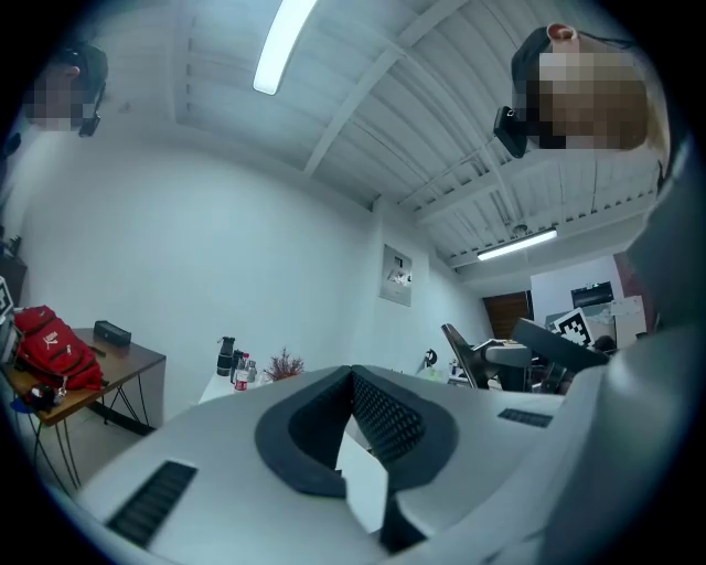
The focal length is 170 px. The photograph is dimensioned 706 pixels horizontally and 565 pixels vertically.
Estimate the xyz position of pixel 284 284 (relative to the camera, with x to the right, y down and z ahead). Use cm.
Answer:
(-73.1, 2.6, 152.2)

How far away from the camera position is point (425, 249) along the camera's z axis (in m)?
2.698

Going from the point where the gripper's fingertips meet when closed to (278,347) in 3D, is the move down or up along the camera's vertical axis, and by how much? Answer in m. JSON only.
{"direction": "down", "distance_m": 0.545}

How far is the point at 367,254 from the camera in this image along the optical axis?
85.78 inches

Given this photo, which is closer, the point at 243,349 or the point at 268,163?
the point at 243,349

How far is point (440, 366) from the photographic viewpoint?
282.8 cm

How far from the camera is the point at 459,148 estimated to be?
1.481 metres

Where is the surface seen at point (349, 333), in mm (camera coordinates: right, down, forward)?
(-116, 594, 1821)

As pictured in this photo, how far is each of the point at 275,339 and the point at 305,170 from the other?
2.040 metres

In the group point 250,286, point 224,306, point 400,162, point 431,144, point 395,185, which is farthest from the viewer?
point 395,185

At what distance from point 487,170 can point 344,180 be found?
2040mm

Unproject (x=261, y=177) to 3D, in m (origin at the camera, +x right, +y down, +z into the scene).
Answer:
(-1.125, -1.208, 1.564)

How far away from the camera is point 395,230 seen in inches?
90.95

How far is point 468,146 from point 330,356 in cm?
292.0

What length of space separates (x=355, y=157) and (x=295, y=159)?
82.0cm

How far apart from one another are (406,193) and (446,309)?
8.156 ft

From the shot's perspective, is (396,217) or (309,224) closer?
(309,224)

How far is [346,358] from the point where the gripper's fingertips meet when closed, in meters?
1.821

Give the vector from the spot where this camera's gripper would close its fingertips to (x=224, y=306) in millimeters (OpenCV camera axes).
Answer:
(-1149, 156, 1056)

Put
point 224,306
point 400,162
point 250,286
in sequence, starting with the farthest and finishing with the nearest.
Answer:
1. point 400,162
2. point 250,286
3. point 224,306

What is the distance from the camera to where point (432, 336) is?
2.837 meters

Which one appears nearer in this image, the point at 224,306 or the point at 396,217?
the point at 224,306

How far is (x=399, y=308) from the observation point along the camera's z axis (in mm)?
2004

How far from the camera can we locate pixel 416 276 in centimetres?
235.6

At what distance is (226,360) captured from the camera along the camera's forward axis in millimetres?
922

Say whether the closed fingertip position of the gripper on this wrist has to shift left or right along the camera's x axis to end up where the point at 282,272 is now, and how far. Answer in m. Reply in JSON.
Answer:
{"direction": "left", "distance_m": 0.760}

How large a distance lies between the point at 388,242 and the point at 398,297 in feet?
2.431
